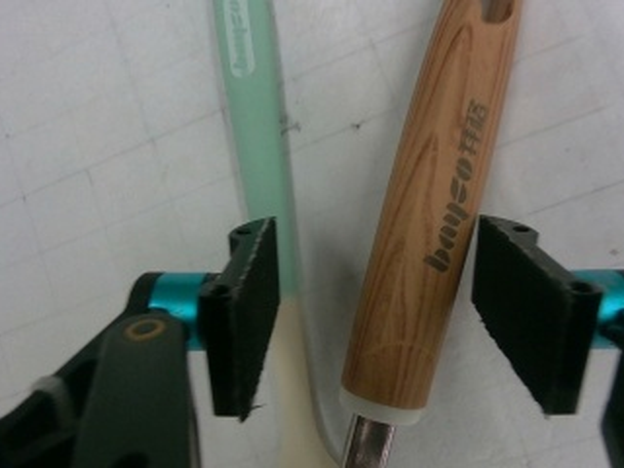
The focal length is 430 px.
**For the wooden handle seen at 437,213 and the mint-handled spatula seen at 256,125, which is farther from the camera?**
mint-handled spatula

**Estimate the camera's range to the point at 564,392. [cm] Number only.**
6.4

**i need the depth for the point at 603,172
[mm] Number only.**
104

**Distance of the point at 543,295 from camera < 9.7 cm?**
Yep.

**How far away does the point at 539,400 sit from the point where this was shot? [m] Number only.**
0.068

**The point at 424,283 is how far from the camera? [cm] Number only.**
9.1

